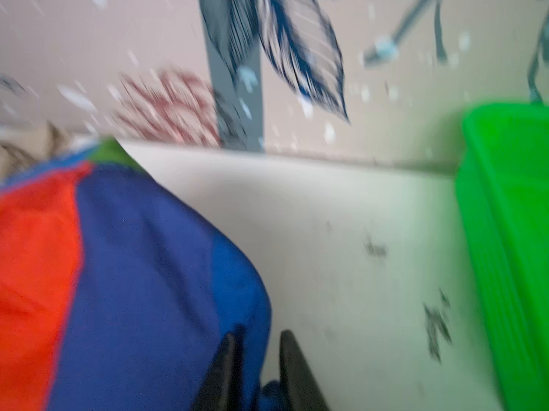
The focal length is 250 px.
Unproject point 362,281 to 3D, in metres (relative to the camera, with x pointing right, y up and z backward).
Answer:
(0.098, -0.081, -0.292)

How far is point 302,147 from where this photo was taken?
0.452 m

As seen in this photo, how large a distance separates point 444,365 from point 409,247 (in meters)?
0.118

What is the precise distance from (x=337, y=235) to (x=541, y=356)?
188 mm

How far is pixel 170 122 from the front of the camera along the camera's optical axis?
456 mm

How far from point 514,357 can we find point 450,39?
0.326 meters

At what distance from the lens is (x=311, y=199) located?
0.364m

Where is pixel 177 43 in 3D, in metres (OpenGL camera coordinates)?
(-0.146, 0.229, -0.362)

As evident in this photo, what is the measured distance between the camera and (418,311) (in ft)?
0.896

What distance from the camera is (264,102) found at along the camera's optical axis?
16.07 inches

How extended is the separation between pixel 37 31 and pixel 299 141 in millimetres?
459

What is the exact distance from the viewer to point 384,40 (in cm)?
33.0

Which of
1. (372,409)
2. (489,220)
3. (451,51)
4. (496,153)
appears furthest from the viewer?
(496,153)

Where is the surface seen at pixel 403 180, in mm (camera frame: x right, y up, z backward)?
(193, 36, -389)

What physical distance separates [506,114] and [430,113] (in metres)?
0.083

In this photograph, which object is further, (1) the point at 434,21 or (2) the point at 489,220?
(1) the point at 434,21

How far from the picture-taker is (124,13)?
341mm

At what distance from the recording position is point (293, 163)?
40.8 centimetres

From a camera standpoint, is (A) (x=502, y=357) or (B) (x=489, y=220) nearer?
(A) (x=502, y=357)

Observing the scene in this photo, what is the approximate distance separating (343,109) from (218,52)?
208mm

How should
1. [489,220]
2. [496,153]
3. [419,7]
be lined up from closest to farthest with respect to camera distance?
1. [489,220]
2. [419,7]
3. [496,153]

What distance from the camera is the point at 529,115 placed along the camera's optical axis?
13.13 inches

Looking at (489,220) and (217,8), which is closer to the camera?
(489,220)
